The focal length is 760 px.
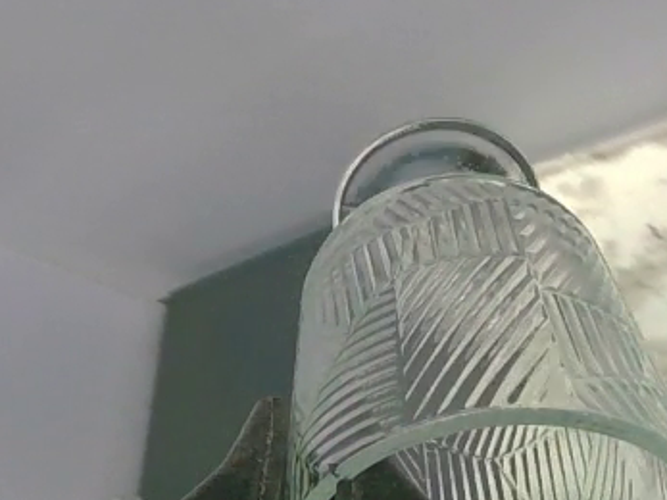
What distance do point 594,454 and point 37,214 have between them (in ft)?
2.702

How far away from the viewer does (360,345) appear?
11.7 centimetres

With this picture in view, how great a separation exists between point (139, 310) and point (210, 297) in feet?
0.651

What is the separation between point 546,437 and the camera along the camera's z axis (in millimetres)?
136

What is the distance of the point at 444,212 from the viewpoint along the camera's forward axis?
138mm

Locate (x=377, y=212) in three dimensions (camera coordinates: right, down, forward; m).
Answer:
(0.009, -0.007, 0.146)

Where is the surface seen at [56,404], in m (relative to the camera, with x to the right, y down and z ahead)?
(-0.342, 0.192, 0.925)

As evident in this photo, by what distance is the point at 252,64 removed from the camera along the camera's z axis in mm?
611

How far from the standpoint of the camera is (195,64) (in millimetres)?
617

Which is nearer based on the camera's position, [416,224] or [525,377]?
[525,377]

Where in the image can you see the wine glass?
(475,318)

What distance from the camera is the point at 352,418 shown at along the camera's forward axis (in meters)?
0.106

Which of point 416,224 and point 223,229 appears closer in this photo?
point 416,224

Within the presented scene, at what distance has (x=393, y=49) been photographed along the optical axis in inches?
22.91

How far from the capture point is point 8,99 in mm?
676

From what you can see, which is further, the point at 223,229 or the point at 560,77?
the point at 223,229

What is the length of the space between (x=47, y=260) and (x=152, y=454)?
291mm

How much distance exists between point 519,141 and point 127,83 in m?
0.338
